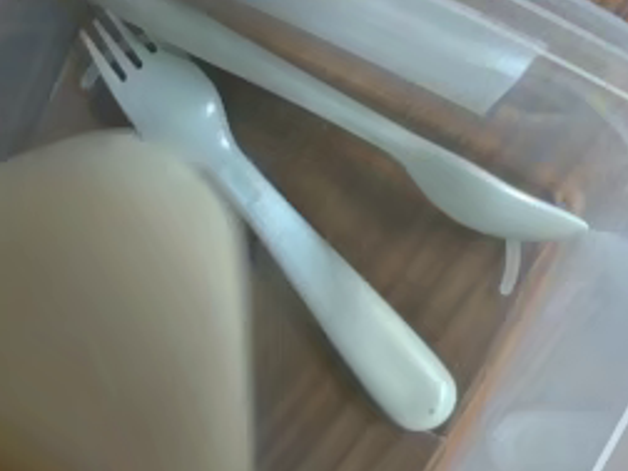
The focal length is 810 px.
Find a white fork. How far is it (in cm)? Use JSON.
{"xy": [160, 88], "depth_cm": 23.9}
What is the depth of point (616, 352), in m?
0.242
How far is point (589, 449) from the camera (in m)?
0.246
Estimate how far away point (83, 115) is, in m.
0.255
